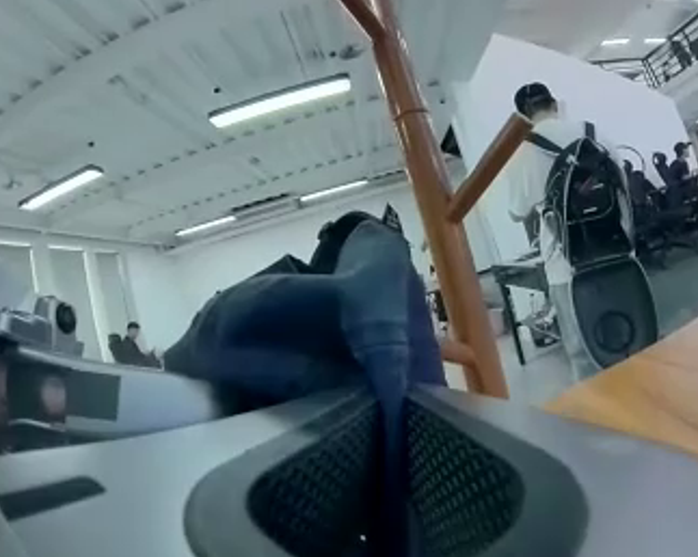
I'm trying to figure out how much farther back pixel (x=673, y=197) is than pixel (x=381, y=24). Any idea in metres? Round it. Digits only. 2.4
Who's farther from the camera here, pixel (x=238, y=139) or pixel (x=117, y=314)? pixel (x=117, y=314)
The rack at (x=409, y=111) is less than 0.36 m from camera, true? yes
